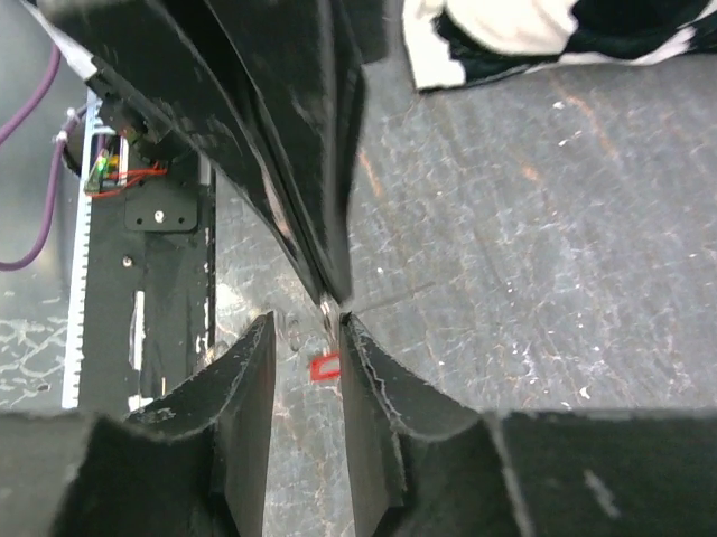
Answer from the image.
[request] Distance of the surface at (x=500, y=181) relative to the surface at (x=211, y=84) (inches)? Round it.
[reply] 18 inches
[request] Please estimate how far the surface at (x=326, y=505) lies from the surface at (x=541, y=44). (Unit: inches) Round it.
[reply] 20 inches
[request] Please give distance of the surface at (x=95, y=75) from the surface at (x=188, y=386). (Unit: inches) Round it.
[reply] 13 inches
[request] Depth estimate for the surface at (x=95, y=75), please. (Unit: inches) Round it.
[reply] 13 inches
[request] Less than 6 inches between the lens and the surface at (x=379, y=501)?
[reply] yes
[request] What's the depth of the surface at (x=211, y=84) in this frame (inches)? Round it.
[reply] 4 inches
